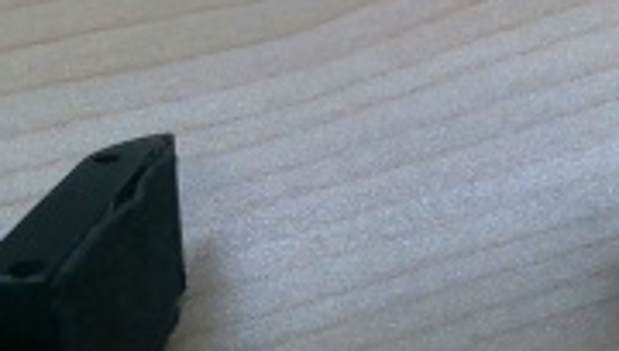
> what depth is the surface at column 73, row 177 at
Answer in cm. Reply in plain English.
8.4 centimetres, roughly.
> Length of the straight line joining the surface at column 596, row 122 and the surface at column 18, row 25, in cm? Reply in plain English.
roughly 10.0 centimetres
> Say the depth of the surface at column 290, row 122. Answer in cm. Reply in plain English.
About 12.1 centimetres.
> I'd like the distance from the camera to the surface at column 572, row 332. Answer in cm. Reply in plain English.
Depth: 10.3 centimetres.
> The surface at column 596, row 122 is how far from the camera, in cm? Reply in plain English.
Looks like 11.8 centimetres.
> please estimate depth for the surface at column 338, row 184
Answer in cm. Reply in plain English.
11.6 centimetres.
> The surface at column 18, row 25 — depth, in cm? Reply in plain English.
It's 13.2 centimetres away.
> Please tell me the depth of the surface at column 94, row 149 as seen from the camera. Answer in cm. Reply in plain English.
Roughly 12.1 centimetres.
